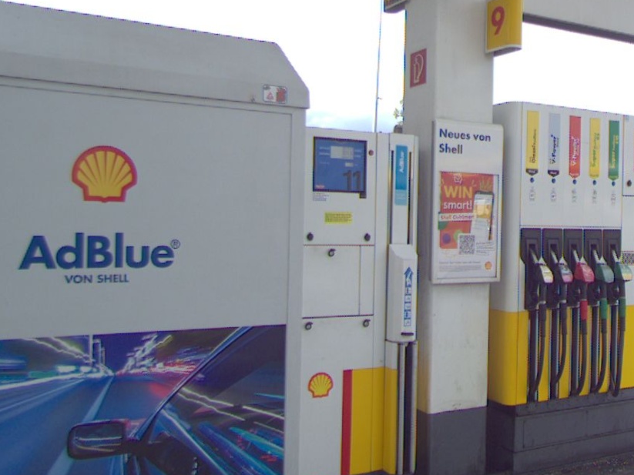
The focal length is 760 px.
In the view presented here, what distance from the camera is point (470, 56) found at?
422 centimetres

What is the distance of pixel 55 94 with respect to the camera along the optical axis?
3.29 metres

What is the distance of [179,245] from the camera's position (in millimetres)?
3506

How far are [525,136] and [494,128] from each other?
19 centimetres

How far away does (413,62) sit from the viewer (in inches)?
169

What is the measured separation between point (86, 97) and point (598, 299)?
118 inches

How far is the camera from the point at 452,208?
4.19 m

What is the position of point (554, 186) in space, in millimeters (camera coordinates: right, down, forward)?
(1433, -293, 4418)

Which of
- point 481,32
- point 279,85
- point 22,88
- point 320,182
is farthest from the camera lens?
point 481,32

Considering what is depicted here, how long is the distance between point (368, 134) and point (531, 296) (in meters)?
1.35

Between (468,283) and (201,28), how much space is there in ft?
6.31

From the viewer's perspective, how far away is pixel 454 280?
4.23m

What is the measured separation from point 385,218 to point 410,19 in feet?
3.77

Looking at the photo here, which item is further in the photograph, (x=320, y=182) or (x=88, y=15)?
(x=320, y=182)

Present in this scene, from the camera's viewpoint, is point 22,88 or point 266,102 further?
point 266,102

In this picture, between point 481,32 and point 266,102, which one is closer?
point 266,102

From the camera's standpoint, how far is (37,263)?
130 inches

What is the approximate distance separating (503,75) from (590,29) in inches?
43.0

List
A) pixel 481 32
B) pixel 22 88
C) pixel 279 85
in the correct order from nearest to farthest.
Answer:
pixel 22 88 < pixel 279 85 < pixel 481 32

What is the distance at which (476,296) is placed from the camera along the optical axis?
169 inches

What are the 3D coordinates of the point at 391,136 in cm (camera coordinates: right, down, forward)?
(40, -52, 403)

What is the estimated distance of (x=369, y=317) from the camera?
4.01 metres

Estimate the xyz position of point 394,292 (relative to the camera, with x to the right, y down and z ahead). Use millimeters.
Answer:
(407, 278, 3961)
